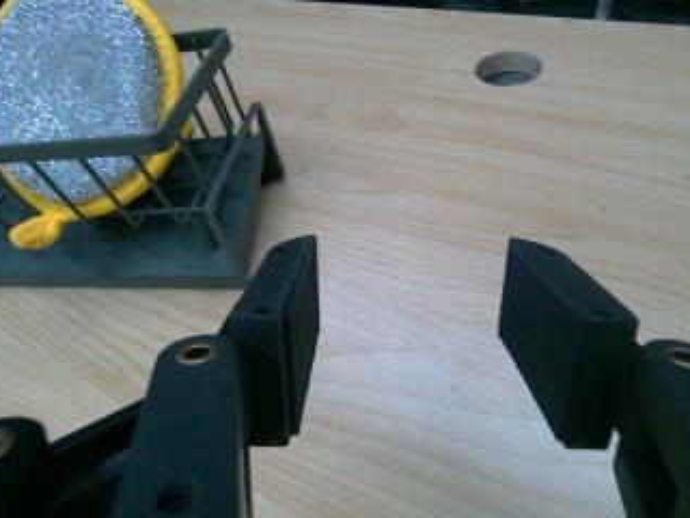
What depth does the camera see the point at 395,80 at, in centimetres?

That's 37.2 centimetres.

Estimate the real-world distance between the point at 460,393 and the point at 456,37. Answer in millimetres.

approx 317 millimetres

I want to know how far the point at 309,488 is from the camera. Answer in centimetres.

Around 19.4 centimetres.

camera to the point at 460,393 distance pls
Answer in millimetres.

The point at 460,393 sits about 204 millimetres away.

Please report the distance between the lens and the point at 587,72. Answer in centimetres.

The point at 587,72 sits about 33.0 centimetres away.

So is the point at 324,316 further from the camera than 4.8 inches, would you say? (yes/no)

Yes.

